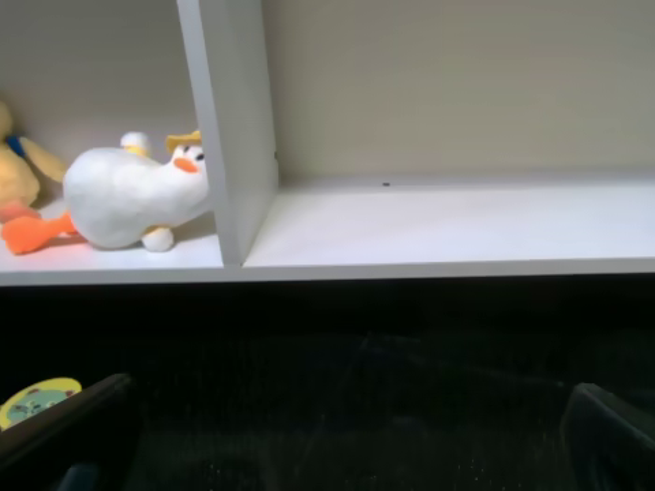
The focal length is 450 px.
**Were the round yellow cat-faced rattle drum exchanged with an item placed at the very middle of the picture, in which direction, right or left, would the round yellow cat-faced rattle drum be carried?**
Right

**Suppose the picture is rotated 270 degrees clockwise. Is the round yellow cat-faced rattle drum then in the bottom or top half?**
Bottom

